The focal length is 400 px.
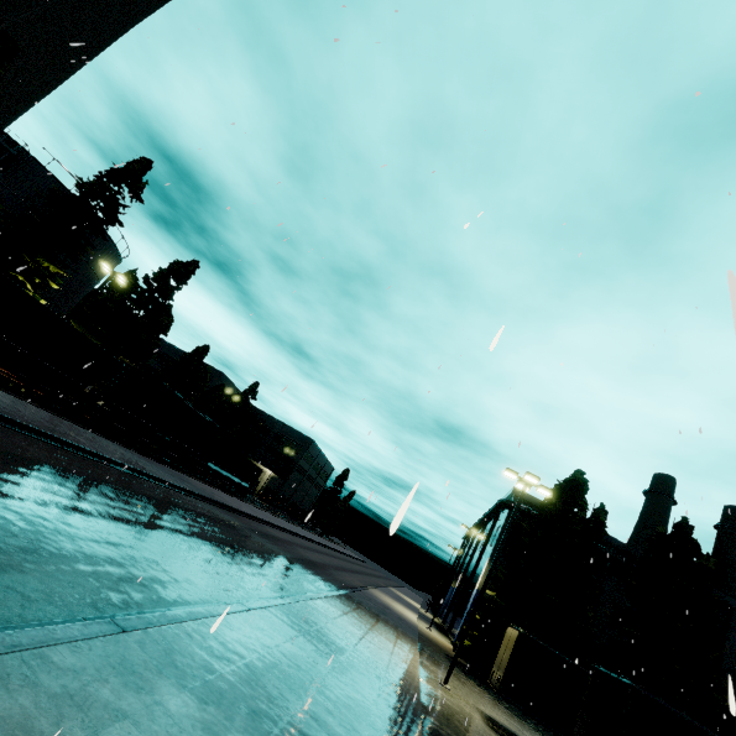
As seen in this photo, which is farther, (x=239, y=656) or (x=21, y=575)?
(x=239, y=656)

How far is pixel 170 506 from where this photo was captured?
18529 millimetres

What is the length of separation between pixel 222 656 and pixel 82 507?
6.74m

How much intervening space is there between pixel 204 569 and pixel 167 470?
63.2 feet

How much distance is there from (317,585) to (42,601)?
19.0 m

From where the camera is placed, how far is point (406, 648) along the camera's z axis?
18.8m

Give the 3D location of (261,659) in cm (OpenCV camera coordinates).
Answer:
(-211, 582, 781)

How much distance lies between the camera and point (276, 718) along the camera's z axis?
611 centimetres

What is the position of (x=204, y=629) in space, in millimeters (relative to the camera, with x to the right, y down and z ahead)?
(-3145, 5052, 7589)

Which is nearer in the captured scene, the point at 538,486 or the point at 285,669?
the point at 285,669

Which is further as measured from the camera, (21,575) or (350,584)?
(350,584)

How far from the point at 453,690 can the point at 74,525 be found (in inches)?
659

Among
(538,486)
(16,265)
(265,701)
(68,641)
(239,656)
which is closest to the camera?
(68,641)

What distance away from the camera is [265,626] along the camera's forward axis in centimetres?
979

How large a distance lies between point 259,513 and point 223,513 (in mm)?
15942

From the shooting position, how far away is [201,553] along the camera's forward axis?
45.6ft

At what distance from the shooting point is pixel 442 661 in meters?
23.1

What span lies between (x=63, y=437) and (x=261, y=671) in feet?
49.8

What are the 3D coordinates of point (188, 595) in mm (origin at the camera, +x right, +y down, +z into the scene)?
(-4335, 5532, 9534)

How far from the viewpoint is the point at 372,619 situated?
21.2 m

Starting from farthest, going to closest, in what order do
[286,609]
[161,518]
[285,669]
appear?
[161,518] → [286,609] → [285,669]

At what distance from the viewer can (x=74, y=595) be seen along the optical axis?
6565mm

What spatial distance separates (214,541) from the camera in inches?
678
